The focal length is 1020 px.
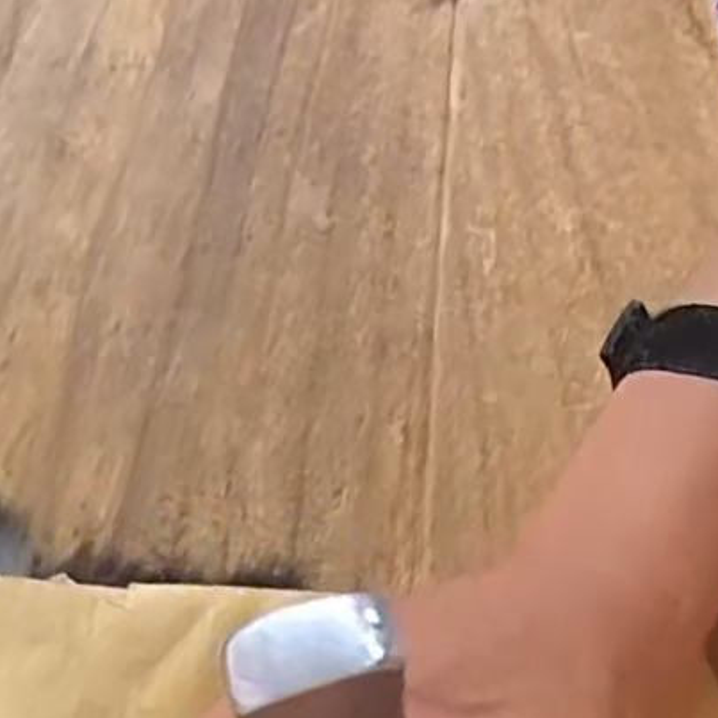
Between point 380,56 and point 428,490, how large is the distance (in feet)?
0.651

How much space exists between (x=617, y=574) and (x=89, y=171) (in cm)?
24.2

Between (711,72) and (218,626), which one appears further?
(711,72)

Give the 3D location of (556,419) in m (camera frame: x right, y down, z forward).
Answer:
(0.062, 0.018, 0.326)

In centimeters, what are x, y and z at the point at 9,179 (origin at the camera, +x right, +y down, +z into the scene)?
(-13.2, -6.8, 37.8)

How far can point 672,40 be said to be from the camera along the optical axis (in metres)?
0.423

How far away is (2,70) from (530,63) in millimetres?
219

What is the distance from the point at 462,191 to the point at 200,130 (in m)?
0.104

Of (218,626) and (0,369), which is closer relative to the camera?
(218,626)

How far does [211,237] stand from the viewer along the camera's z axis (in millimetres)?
363

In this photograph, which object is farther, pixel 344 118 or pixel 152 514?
pixel 344 118

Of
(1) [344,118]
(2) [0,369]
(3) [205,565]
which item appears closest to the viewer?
(3) [205,565]

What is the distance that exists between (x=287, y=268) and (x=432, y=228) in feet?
0.181

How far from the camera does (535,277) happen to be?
0.355 metres

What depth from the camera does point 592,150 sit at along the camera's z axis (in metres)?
0.391

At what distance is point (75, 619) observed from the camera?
269 millimetres

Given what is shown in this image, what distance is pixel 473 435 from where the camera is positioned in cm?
32.3

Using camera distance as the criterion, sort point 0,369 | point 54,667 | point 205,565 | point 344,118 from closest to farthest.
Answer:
point 54,667, point 205,565, point 0,369, point 344,118

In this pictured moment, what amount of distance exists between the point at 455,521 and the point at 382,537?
2.2 centimetres

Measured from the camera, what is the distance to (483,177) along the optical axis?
0.384m

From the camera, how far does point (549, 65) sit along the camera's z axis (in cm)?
41.6

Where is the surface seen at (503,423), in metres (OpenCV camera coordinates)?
(0.045, 0.020, 0.325)

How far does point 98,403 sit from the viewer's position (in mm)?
324
